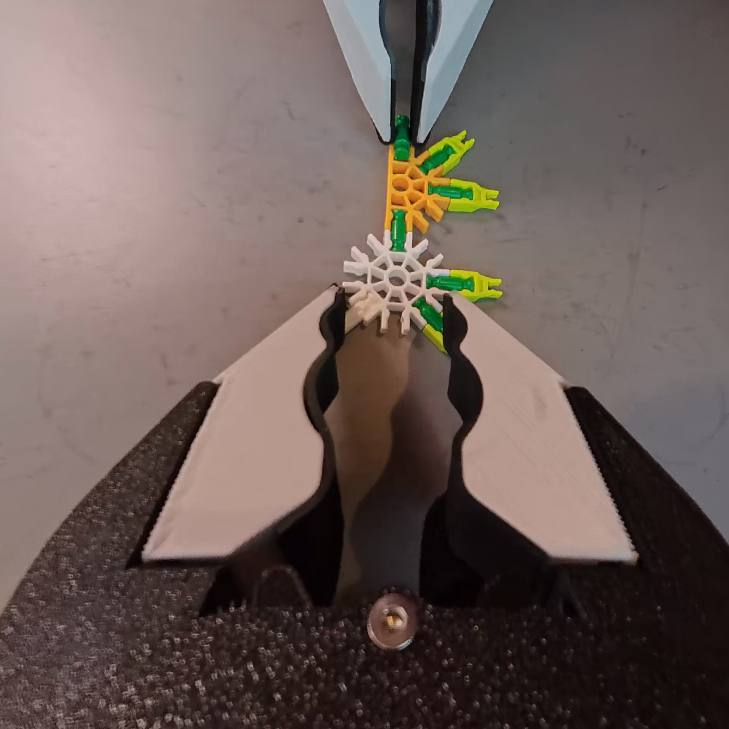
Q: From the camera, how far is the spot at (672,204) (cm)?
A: ~17.2 cm
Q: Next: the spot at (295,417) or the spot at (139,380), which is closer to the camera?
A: The spot at (295,417)
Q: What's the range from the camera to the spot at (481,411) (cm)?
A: ~8.9 cm
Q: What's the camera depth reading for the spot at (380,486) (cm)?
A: ~14.2 cm
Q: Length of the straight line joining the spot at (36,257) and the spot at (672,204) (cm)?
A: ~24.0 cm
